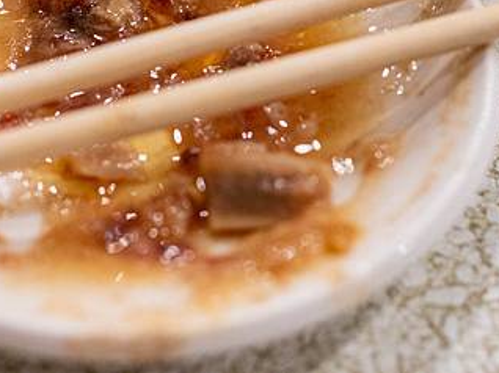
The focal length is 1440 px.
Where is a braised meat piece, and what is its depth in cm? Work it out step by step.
Pixel: (258, 185)
Opposite edges: (206, 184), (328, 187)
Apparent size = sqrt((328 - 206)^2 + (187 - 184)^2) = 122 px
Actual size ≈ 2.3 cm
Depth = focal length * actual size / apparent size = 1440 * 2.3 / 122 = 27.1 cm
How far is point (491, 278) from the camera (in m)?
0.28
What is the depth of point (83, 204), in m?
0.27
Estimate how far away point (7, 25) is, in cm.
30.6
